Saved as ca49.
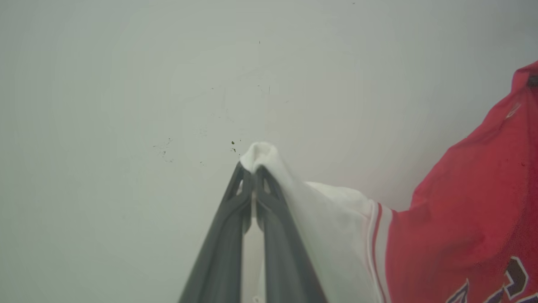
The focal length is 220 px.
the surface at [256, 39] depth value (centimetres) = 34.3
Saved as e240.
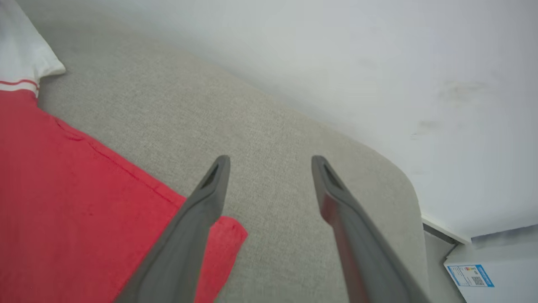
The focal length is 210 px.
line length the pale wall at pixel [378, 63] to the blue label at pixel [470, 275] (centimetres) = 75.0
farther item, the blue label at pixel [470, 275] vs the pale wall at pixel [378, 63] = blue label
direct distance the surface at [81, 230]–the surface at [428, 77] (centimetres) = 56.0
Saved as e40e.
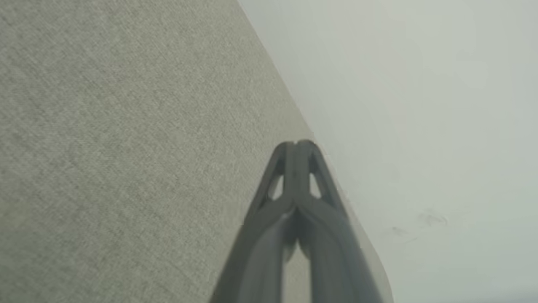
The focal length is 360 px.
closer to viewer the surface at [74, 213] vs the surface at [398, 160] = surface at [74, 213]
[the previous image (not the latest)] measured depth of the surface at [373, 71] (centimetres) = 41.5
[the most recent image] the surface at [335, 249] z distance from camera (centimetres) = 6.9
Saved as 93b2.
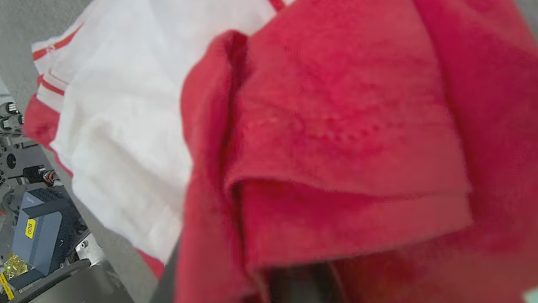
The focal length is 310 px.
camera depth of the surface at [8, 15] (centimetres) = 14.7
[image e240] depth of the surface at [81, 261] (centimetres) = 16.5
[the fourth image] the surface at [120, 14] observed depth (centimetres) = 11.6
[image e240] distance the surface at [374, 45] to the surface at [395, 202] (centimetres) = 28.7
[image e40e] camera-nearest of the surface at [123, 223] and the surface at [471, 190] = surface at [123, 223]
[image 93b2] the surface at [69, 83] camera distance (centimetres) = 13.3
